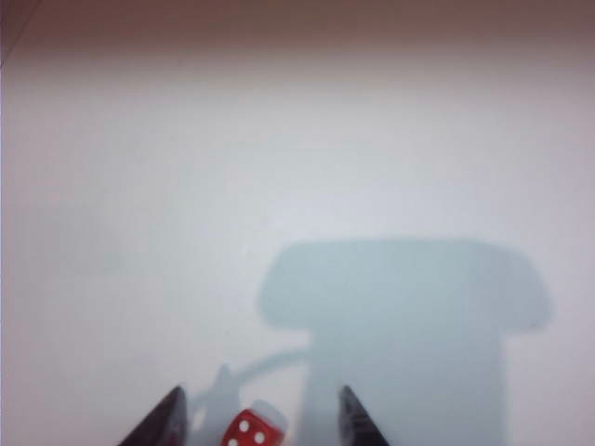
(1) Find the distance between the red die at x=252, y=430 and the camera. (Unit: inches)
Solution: approx. 4.4 in
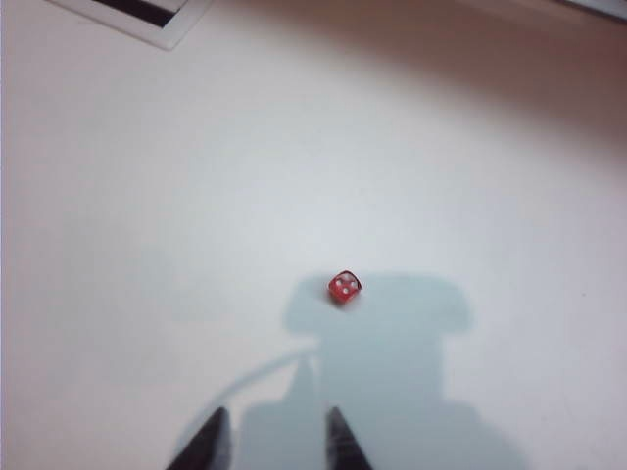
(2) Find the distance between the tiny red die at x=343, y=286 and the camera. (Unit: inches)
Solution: approx. 8.2 in
